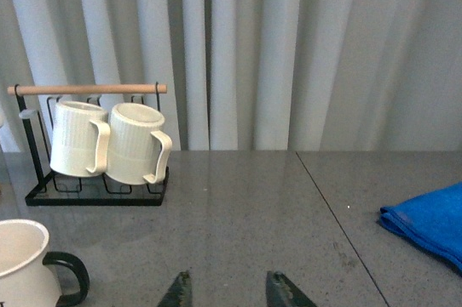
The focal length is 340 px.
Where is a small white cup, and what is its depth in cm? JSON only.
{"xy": [82, 128], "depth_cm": 44.4}
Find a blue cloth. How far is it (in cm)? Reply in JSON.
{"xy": [429, 219], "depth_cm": 43.0}
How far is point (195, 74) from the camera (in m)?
0.639
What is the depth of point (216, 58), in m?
0.620
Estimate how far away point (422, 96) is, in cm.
66.7
